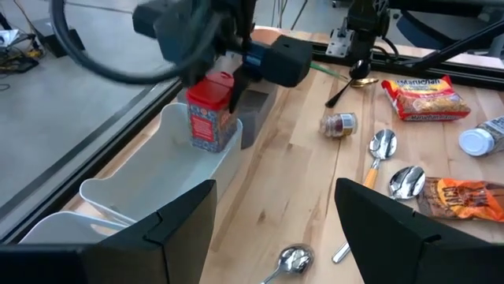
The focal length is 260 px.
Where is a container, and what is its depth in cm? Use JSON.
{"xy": [482, 139], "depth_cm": 41.3}
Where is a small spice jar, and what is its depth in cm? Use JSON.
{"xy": [339, 125], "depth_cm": 44.8}
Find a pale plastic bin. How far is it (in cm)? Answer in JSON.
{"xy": [168, 166], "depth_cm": 41.7}
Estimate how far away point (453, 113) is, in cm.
48.5
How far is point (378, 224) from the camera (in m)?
0.076
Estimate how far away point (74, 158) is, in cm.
167.5
